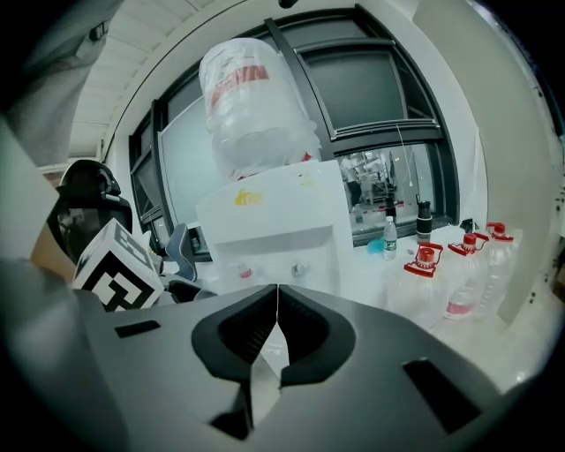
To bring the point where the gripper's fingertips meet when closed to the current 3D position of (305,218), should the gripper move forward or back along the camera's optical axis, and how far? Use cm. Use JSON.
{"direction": "forward", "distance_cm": 9.3}

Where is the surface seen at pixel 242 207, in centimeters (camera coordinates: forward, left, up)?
(22.5, 6.5, 2.3)

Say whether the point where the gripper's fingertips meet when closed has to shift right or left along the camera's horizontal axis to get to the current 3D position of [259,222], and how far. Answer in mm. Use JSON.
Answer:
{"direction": "left", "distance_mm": 28}

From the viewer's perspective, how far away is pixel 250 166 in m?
0.285

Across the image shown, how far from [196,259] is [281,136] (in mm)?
1510

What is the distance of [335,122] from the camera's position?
2.222 feet

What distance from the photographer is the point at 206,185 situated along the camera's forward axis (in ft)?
3.642

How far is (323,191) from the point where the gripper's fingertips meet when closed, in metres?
0.142

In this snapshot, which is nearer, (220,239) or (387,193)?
(220,239)

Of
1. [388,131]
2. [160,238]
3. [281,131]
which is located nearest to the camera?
[281,131]

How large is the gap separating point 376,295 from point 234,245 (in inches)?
26.95

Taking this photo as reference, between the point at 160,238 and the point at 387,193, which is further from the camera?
the point at 160,238

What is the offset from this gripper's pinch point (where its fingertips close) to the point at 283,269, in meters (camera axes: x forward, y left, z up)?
(0.166, -0.016, -0.050)

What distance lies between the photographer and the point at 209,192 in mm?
1115

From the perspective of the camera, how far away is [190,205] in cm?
122.1

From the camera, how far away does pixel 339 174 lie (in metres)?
0.174

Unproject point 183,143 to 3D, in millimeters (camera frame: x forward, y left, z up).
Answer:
(1084, 1000, 807)

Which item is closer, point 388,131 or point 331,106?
point 388,131

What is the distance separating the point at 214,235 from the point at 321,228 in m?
0.214

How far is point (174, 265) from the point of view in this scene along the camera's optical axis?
128.3 centimetres

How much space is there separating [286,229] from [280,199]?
47 millimetres

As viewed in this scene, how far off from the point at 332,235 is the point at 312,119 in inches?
30.72

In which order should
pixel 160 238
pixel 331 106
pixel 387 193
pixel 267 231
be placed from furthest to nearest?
pixel 160 238 > pixel 387 193 > pixel 331 106 > pixel 267 231

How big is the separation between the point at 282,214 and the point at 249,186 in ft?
0.237

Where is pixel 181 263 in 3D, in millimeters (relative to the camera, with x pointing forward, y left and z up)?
(824, 722, -311)

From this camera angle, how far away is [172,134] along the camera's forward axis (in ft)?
3.630

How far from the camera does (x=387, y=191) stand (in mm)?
884
